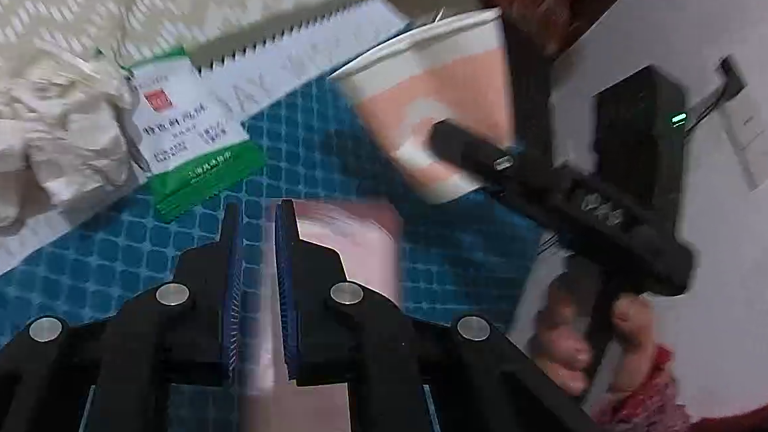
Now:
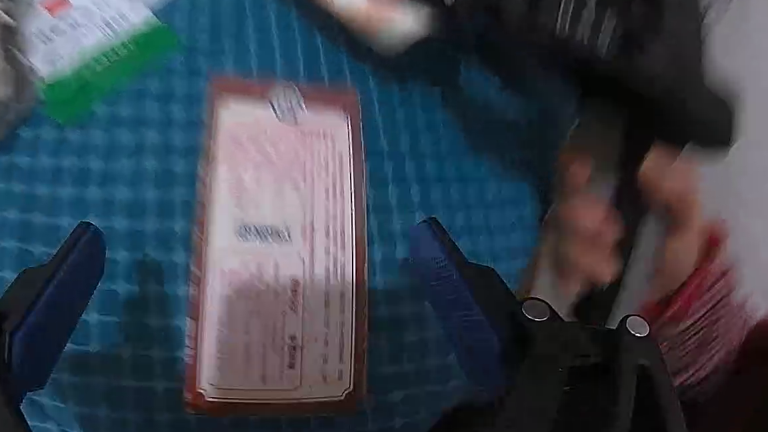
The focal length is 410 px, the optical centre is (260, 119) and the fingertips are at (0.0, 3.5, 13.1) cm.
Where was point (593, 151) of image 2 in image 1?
[576, 295]
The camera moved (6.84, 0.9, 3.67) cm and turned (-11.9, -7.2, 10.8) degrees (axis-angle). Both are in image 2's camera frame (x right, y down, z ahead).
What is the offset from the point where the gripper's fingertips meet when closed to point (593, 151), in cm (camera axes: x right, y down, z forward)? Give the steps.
Same point in image 1: (576, 295)
Lens distortion: too large to triangulate
Depth by eye ≈ 13.2 cm
Right of the camera ≈ 14.3 cm
Down from the camera ≈ 1.4 cm
Offset = (right, down, depth) − fingertips = (14.3, 1.4, 13.2) − (0.0, 3.5, 13.1) = (14.3, -2.1, 0.1) cm
Between the fingers? no
